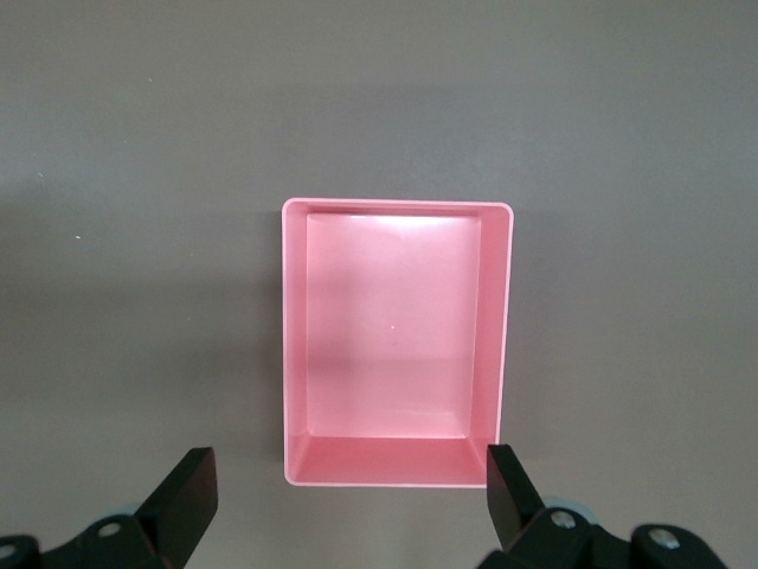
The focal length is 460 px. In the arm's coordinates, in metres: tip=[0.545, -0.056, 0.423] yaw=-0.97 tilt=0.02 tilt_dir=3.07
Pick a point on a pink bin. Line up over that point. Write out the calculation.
Pink bin: pixel (396, 285)
Spot straight below the gripper: (373, 290)
Offset right in the picture: about 0.030 m
Offset up in the picture: about 0.006 m
Picture right, in the arm's axes = (cos(yaw), sin(yaw)) = (cos(-0.97), sin(-0.97)) = (0.565, -0.825)
Picture up, in the arm's axes = (-sin(yaw), cos(yaw)) = (0.825, 0.565)
Move = offset right * picture right + offset up * picture up = 0.030 * (0.565, -0.825) + 0.006 * (0.825, 0.565) = (0.022, -0.021) m
Target = tip + move = (0.545, -0.056) + (0.022, -0.021) = (0.567, -0.077) m
Length of the move = sqrt(0.022^2 + (-0.021)^2) = 0.030 m
Already lined up (within 0.02 m)? 0.030 >= 0.02, so no
